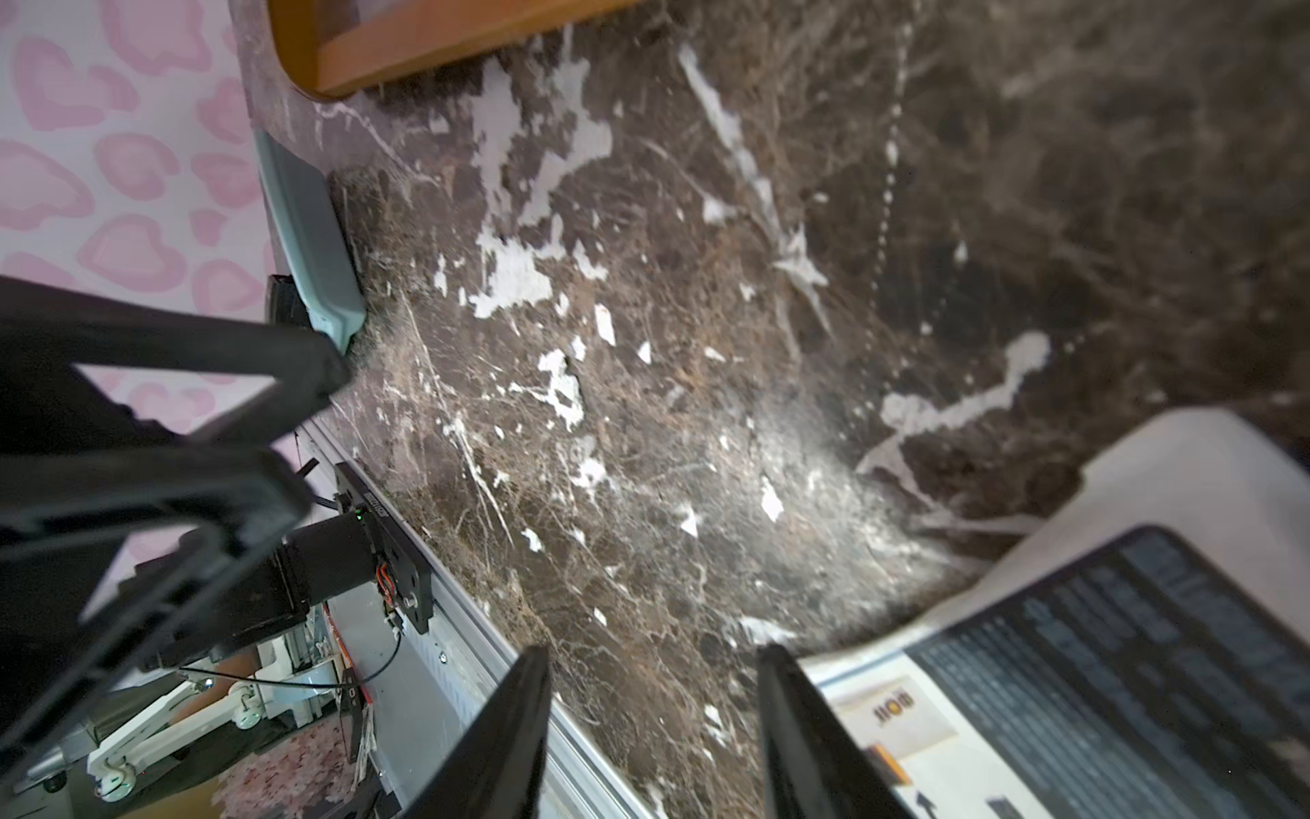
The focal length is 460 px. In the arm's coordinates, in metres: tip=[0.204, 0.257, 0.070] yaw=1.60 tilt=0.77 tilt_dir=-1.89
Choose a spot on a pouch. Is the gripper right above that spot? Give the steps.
Pouch: pixel (1134, 639)
Where the gripper would land: (790, 554)
Gap right in the picture ≈ 0.071 m
Gap up in the picture ≈ 0.012 m (measured parallel to the ground, though from here the point appears below the landing spot)
Picture right, in the arm's axes = (cos(yaw), sin(yaw)) = (cos(1.60), sin(1.60)) = (-0.029, 1.000)
Picture up, in the arm's axes = (-sin(yaw), cos(yaw)) = (-1.000, -0.029)
Move = gap right × picture right + gap up × picture up = 0.071 × (-0.029, 1.000) + 0.012 × (-1.000, -0.029) = (-0.014, 0.071) m
Goal = tip + move = (0.204, 0.257) + (-0.014, 0.071) = (0.190, 0.328) m
Length of the move = √((-0.014)² + 0.071²) = 0.072 m
Lined up (within 0.02 m)? 0.072 ≥ 0.02, so no
